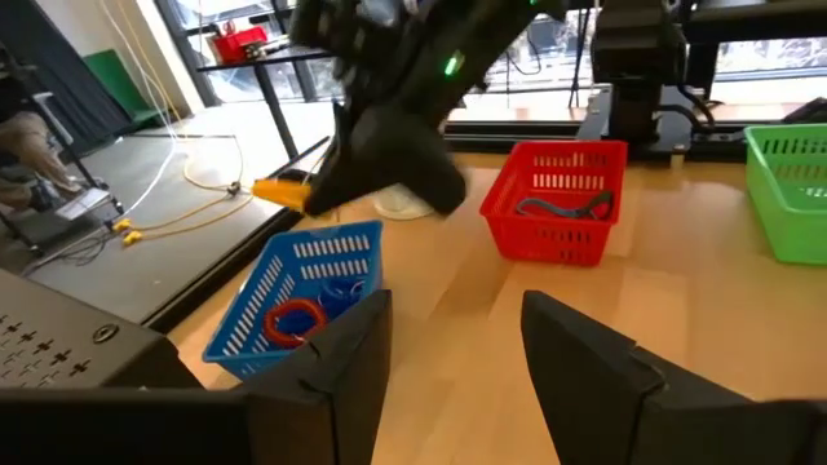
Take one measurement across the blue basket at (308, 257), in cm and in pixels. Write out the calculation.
Actual size ≈ 17.5 cm
Edge pixels: (205, 349), (380, 223)
Apparent size = √((380 - 205)² + (349 - 223)²) = 216 px
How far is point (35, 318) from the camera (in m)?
0.192
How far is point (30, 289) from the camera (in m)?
0.214
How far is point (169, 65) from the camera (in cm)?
406.3
